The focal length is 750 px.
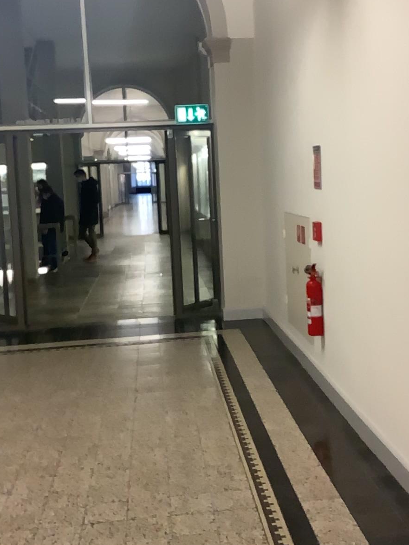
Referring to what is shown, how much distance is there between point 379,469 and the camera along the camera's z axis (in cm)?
389

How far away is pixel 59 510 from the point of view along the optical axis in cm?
361

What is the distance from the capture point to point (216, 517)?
344cm

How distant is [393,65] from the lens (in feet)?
11.2

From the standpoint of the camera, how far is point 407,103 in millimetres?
3294

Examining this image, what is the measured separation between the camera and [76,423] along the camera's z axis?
189 inches

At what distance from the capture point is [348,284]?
4.51 meters

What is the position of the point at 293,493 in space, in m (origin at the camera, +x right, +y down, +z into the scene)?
(0.42, 1.05, 3.63)

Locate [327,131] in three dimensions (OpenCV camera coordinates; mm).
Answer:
(783, -896, 4671)

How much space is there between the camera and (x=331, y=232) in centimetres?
479

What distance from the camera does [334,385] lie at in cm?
499

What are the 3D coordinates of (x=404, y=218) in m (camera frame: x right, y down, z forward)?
(0.94, -0.25, 3.48)
